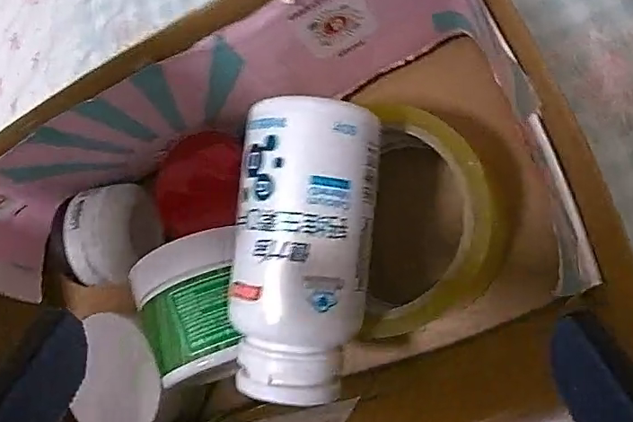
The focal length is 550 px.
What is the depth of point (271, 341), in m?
0.17
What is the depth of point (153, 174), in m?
0.28
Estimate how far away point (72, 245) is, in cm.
25.3
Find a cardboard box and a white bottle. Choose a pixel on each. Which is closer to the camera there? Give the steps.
Cardboard box: at (488, 382), depth ≈ 15.1 cm
White bottle: at (309, 155), depth ≈ 17.5 cm
Comparison: 15.1 < 17.5
Closer to the camera: cardboard box
